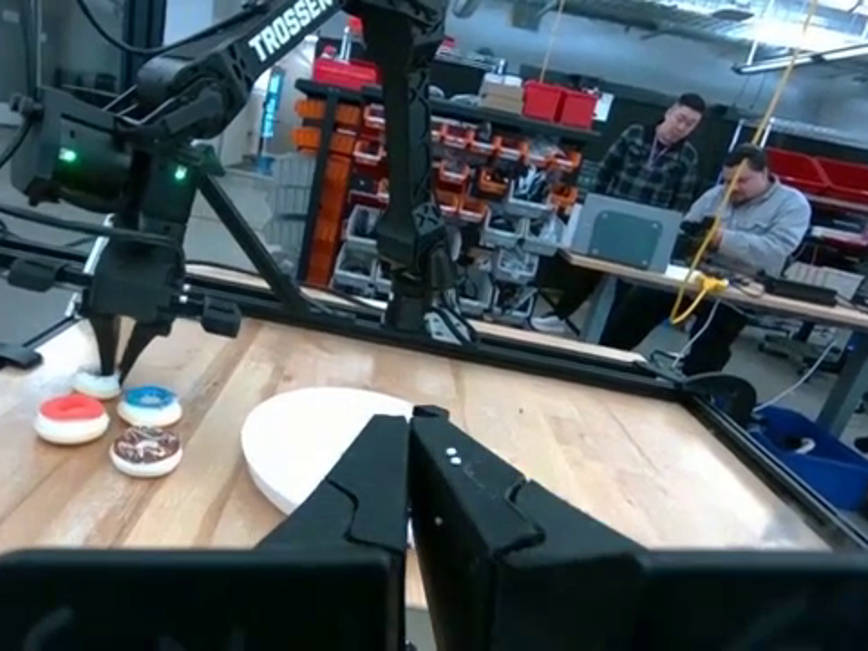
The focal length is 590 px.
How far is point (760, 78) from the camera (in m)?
3.706
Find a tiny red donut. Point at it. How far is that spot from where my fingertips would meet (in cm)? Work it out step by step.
Where the fingertips would meet: at (406, 429), depth ≈ 10.9 cm
Tiny red donut: at (69, 407), depth ≈ 42.6 cm
Ahead = object depth − fingertip depth = 42.6 − 10.9 = 31.7 cm
Right of the fingertips ≈ -21.4 cm
Down from the fingertips ≈ 3.9 cm
Distance = √(ahead² + right² + down²) = √(31.7² + (-21.4)² + 3.9²) = 38.4 cm
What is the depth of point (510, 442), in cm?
54.9
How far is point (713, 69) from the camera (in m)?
3.737
